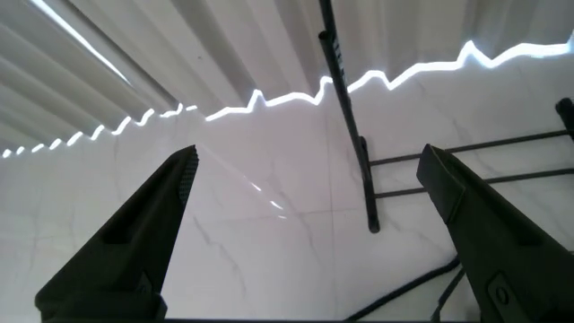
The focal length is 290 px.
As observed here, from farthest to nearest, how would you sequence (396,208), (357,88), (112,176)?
1. (112,176)
2. (357,88)
3. (396,208)

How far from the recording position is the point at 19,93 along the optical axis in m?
1.535

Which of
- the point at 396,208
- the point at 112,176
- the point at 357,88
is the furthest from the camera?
the point at 112,176

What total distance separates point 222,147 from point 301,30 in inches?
25.51

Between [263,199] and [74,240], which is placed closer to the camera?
[263,199]

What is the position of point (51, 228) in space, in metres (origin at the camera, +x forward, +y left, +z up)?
(1.582, 1.273, -0.358)

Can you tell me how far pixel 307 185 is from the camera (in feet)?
4.027

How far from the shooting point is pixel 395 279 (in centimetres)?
98.2

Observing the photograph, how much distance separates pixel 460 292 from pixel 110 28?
1.599 metres

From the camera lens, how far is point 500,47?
114.9 centimetres

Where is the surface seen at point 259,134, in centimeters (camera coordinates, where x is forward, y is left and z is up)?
(140.6, 11.9, 13.8)

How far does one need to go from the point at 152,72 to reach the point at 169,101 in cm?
22.1

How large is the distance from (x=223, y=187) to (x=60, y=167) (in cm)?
118.3

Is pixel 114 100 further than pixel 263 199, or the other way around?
pixel 114 100

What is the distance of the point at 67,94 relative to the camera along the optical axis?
1546mm

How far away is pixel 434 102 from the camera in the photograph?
3.940ft

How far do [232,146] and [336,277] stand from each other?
0.761m

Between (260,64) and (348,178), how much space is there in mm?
639

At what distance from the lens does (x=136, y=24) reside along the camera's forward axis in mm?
1160

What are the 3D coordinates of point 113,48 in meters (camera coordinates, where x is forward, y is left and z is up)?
(1.274, 0.752, 0.507)

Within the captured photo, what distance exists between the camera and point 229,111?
153.0 cm

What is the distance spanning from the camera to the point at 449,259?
955 millimetres

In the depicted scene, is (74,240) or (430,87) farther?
(74,240)
